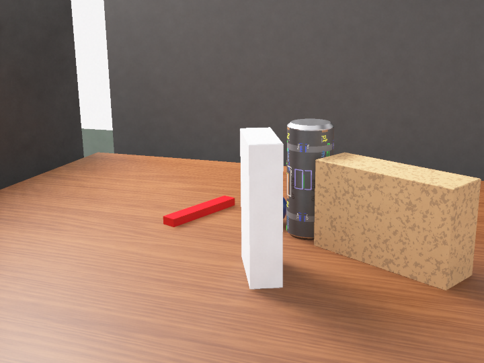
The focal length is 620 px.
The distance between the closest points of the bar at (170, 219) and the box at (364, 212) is 0.169 metres.
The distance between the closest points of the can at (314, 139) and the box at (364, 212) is 0.004 metres.
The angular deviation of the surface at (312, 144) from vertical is 0 deg.
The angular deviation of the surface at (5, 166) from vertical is 0 deg.
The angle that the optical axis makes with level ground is 15 deg.
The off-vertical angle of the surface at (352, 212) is 0 deg.
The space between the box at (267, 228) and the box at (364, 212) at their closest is 0.058 metres.
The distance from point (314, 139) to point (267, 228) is 0.149 metres.
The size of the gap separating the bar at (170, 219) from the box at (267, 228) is 0.131 metres.
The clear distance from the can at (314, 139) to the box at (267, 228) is 0.059 metres.
